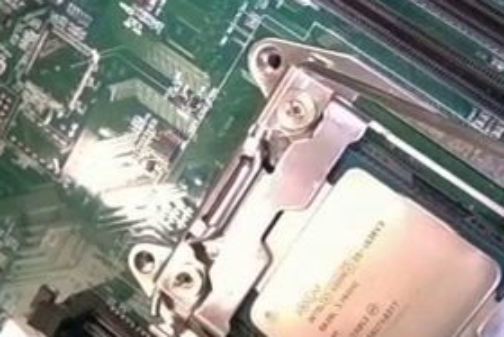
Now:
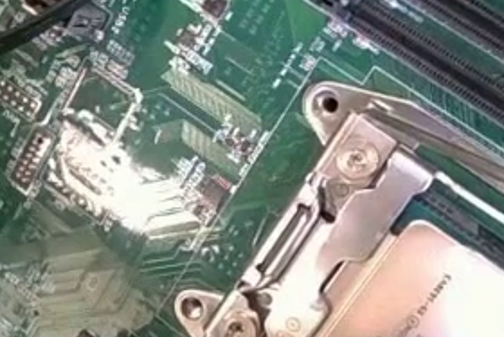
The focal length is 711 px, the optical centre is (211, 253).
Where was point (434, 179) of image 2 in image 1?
[368, 128]
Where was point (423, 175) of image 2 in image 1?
[358, 125]
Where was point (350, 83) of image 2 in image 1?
[292, 39]
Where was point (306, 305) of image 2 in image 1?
[249, 254]
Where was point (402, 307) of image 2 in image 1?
[338, 254]
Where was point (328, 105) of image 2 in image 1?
[272, 61]
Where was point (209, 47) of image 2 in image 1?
[161, 8]
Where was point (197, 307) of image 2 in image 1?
[149, 261]
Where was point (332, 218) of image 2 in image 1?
[272, 169]
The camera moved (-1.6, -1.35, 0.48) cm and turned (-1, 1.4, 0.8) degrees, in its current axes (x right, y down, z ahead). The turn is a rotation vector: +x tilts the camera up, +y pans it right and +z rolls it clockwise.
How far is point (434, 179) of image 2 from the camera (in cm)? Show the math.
Match in image 1: (368, 128)
Lens distortion: small
Corrected for the turn = (368, 128) rotated by (1, -1.4, -0.8) degrees = (349, 114)
Parallax in x = 349 - 434 = -85 px
Pixels from centre = 349 - 211 = 138 px
Depth = (focal length × move right - pixels from centre × move ahead) / parallax = (711 × (-1.6) - 138 × 0.48) / (-85) = (-1137.6 - 66.24) / (-85) = -1203.84 / (-85) = 14.2 cm
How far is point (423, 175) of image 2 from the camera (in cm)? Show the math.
Match in image 1: (358, 125)
Lens distortion: small
Corrected for the turn = (358, 125) rotated by (1, -1.4, -0.8) degrees = (339, 111)
Parallax in x = 339 - 423 = -84 px
Pixels from centre = 339 - 211 = 128 px
Depth = (focal length × move right - pixels from centre × move ahead) / parallax = (711 × (-1.6) - 128 × 0.48) / (-84) = (-1137.6 - 61.44) / (-84) = -1199.04 / (-84) = 14.3 cm
